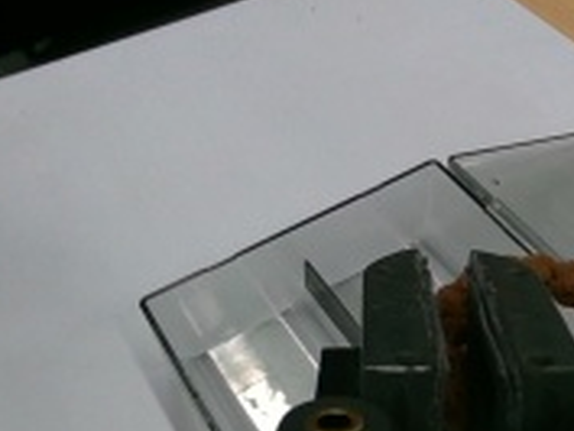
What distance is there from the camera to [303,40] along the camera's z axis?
40.8 cm

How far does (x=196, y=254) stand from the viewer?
30.7cm

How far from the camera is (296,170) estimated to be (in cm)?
33.6

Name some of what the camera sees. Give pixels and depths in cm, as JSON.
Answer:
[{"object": "box", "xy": [235, 322], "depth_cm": 26.5}]

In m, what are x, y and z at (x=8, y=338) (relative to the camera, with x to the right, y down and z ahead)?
(-0.106, 0.048, 0.286)

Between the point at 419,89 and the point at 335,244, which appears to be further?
the point at 419,89

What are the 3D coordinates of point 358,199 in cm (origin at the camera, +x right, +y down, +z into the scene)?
(2.7, -0.6, 25.7)

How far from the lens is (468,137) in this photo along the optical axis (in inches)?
13.43

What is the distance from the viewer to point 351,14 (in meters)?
0.42

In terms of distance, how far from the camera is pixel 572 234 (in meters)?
0.29

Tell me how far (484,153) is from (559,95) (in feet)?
0.21

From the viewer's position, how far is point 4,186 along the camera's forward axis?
0.35m

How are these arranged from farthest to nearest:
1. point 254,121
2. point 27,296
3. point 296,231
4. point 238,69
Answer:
point 238,69
point 254,121
point 27,296
point 296,231

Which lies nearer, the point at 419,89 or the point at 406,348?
the point at 406,348

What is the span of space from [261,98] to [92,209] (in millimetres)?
103

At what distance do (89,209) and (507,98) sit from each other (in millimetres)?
211

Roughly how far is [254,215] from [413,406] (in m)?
0.25

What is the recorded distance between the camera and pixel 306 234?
253 mm
